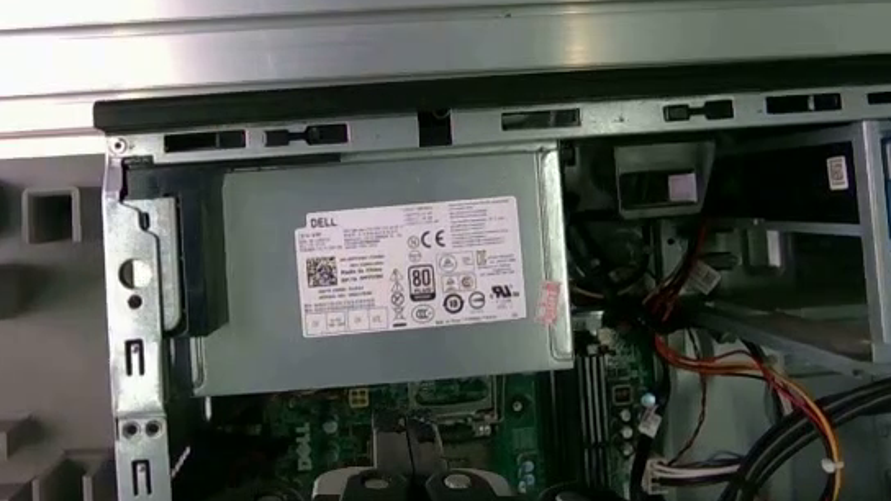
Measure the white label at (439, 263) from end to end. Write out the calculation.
Physical size ≈ 7.7 cm
Edges: (298, 276), (521, 257)
Size in pixels = √((521 - 298)² + (276 - 257)²) = 224 px
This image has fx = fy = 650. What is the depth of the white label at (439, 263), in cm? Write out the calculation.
Distance from the camera = focal length × physical size / size in pixels = 650 × 7.7 / 224 = 22.3 cm
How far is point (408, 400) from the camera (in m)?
0.36
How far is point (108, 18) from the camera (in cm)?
37.8
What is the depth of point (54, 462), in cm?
34.9
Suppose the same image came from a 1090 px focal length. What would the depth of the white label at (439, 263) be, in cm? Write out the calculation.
Distance from the camera = focal length × physical size / size in pixels = 1090 × 7.7 / 224 = 37.5 cm
